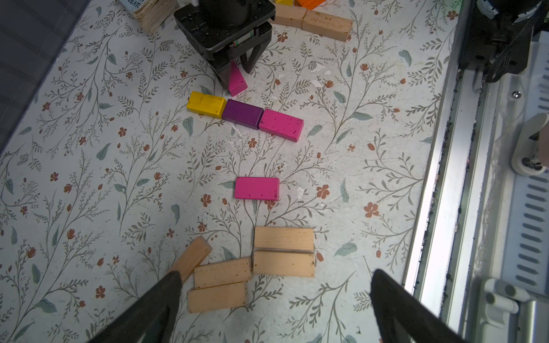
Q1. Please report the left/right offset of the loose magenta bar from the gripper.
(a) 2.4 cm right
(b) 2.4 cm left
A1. b

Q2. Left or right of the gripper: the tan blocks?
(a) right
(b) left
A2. a

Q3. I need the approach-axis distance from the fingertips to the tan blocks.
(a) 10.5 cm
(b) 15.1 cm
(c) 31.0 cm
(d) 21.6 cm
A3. a

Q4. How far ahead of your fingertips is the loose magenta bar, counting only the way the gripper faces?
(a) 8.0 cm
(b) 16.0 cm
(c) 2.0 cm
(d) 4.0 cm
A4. b

